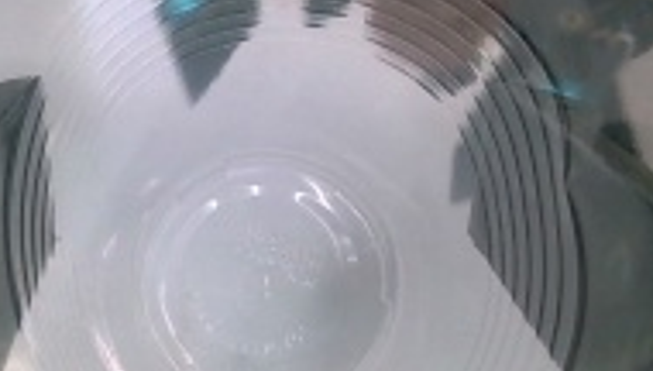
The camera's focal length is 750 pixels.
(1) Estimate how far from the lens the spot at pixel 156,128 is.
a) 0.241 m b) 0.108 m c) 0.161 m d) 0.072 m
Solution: b
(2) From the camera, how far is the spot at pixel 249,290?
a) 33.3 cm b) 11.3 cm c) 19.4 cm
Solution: b
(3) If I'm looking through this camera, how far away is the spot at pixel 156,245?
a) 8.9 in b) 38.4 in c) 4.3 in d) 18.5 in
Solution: c
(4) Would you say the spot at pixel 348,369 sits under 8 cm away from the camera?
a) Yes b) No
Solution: b
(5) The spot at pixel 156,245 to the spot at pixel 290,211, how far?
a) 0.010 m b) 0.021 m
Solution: b
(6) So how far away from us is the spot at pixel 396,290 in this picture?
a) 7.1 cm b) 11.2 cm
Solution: b
